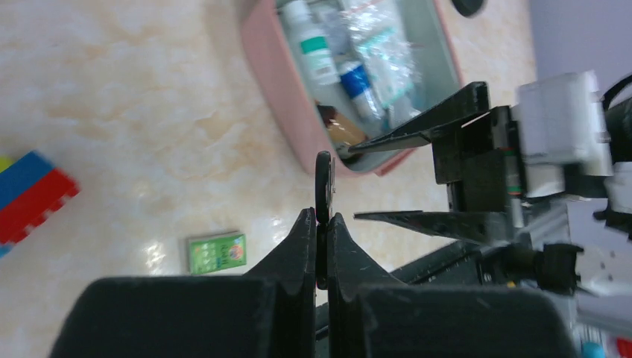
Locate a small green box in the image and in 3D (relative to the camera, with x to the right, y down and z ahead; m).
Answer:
(217, 252), at (-0.108, 0.076, 0.332)

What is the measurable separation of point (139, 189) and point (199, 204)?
0.192 feet

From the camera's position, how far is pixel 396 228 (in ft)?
1.629

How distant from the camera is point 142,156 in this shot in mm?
313

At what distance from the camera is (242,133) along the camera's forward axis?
0.369m

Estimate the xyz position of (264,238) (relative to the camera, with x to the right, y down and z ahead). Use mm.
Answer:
(-67, 70, 379)

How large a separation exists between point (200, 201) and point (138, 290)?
328 mm

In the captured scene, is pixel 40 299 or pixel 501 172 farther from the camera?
pixel 40 299

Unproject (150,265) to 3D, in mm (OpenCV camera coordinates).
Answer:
(-167, 85, 314)

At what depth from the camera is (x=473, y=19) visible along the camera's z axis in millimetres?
628

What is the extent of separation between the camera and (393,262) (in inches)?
19.39

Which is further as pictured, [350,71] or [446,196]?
[446,196]

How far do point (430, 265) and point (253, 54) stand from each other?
0.427 m

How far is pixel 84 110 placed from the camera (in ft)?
0.948

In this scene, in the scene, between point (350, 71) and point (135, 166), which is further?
point (350, 71)

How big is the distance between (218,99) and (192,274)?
0.613 ft

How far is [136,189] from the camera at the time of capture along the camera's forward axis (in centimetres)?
31.0

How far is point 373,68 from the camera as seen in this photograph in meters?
0.418
